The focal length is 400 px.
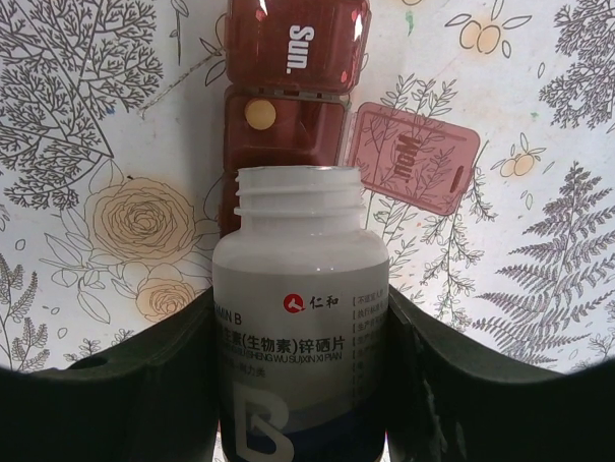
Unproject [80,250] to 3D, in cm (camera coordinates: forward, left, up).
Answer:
(15.6, 8.9, -0.8)

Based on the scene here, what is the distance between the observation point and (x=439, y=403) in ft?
0.234

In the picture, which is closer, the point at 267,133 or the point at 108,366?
the point at 108,366

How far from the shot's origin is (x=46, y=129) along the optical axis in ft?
0.428

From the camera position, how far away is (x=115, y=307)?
6.85 inches

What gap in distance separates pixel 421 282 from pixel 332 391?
12.0 centimetres

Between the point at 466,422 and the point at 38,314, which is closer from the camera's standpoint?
the point at 466,422

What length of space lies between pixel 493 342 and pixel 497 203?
0.346ft

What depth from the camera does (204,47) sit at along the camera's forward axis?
12.7 cm

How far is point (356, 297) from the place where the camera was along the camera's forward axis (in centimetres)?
9.7

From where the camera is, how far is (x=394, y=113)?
0.118 m

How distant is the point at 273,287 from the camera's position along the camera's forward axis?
9.3 centimetres

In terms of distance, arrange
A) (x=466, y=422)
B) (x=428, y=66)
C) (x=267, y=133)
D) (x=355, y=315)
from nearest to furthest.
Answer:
(x=466, y=422) → (x=355, y=315) → (x=267, y=133) → (x=428, y=66)

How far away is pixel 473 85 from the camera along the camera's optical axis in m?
0.153

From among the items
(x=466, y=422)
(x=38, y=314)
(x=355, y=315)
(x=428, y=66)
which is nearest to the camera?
(x=466, y=422)

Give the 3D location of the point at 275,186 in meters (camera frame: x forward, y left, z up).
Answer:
(0.098, 0.008, 0.011)

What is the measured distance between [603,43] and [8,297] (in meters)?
0.257

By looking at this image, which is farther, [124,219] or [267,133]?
[124,219]

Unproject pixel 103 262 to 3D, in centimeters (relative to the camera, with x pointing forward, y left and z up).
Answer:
(16.1, 8.3, -1.3)

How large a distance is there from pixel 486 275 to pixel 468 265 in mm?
15

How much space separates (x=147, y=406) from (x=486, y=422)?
54mm

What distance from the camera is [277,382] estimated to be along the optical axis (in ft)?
0.315
